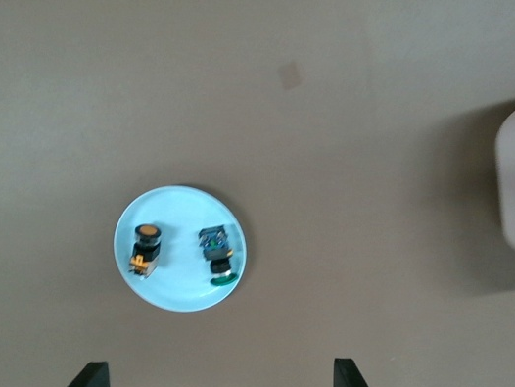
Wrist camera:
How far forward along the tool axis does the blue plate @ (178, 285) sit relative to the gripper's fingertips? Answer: roughly 15.2 inches
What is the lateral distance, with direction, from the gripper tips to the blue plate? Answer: left by 3.6 inches
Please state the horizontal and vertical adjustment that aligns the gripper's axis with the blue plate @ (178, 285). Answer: left by 3.6 inches, down by 2.4 inches
